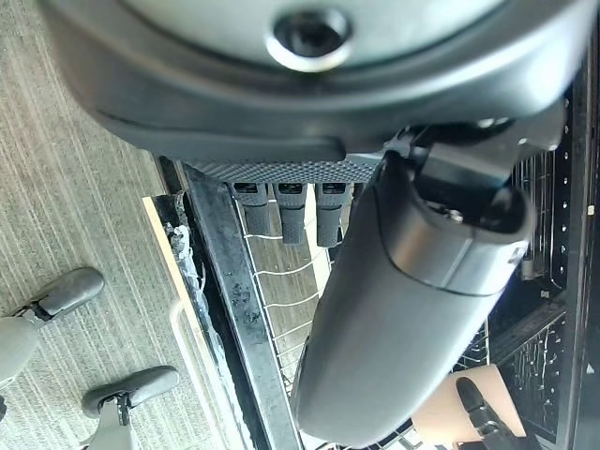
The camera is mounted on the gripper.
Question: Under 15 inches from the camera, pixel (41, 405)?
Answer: No

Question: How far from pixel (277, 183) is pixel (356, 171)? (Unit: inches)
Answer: 1.6 inches

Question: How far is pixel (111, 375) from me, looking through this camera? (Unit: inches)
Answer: 24.9 inches

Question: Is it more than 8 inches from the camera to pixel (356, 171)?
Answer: No

